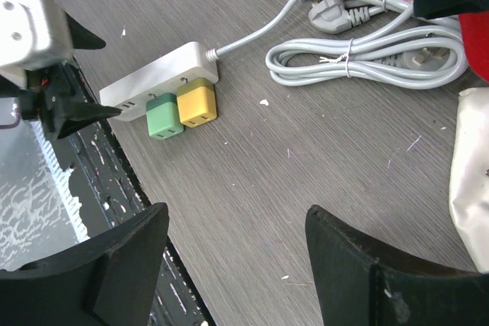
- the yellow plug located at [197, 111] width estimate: 1.8 inches
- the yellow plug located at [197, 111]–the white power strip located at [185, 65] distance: 2.0 inches
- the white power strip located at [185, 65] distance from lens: 13.1 inches
